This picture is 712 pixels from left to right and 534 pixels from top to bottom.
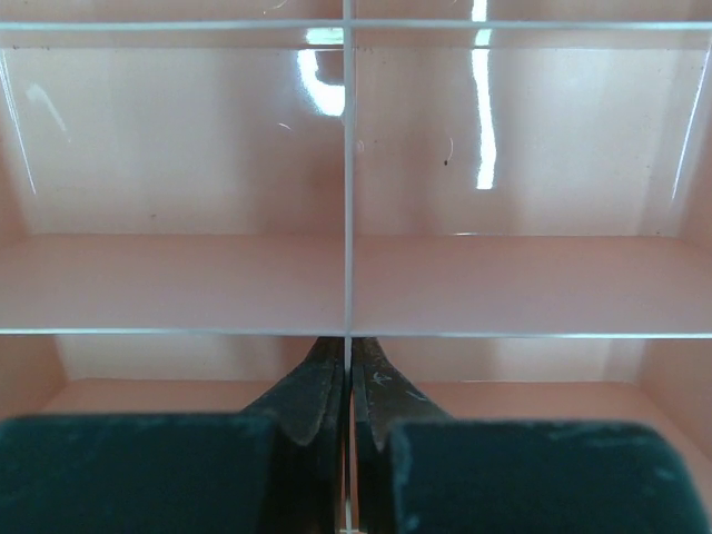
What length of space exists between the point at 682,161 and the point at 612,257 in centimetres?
4.6

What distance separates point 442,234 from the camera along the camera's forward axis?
18.0cm

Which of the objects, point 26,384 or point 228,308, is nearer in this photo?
point 228,308

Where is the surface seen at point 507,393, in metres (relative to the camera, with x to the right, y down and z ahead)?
(0.062, 0.051, 0.193)

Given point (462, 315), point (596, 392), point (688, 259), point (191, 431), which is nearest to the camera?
point (191, 431)

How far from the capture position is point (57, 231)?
182 millimetres

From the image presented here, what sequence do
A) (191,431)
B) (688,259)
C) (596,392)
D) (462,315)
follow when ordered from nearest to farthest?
1. (191,431)
2. (462,315)
3. (688,259)
4. (596,392)

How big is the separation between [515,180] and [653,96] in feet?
0.173

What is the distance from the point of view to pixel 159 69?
0.163 metres

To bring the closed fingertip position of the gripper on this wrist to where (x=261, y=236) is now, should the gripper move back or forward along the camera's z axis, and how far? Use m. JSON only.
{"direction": "forward", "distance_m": 0.030}

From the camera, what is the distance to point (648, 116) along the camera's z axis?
6.46 inches

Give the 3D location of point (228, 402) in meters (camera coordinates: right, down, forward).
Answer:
(-0.049, 0.053, 0.185)

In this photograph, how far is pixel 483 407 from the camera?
0.186 meters

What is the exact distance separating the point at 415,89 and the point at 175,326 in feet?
0.357

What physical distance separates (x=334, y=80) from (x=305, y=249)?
58mm

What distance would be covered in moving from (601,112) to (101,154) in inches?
6.98

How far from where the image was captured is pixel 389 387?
3.56 inches

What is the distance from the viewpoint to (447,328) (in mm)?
119

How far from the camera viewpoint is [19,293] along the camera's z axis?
0.444 ft

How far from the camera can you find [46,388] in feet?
0.610

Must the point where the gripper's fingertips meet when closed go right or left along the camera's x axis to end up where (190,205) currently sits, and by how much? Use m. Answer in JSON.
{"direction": "left", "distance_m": 0.060}

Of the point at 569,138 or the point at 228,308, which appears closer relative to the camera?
the point at 228,308

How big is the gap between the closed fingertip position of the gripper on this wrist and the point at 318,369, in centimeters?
5.0

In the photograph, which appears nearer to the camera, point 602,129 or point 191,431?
point 191,431

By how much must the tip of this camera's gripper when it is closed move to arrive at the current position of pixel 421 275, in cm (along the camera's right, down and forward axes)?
(2.2, -1.8, -0.3)

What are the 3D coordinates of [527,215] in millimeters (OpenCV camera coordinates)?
(64, -19, 177)

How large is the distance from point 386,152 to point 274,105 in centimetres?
4.2
